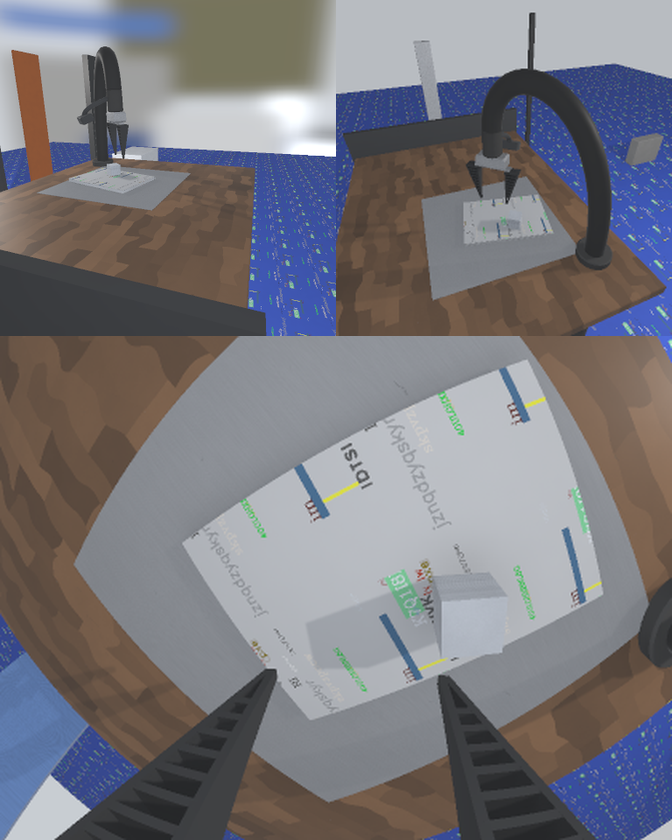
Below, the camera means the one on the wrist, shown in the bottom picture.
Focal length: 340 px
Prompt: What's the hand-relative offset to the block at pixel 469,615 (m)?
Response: 0.06 right, 0.01 up, 0.04 forward

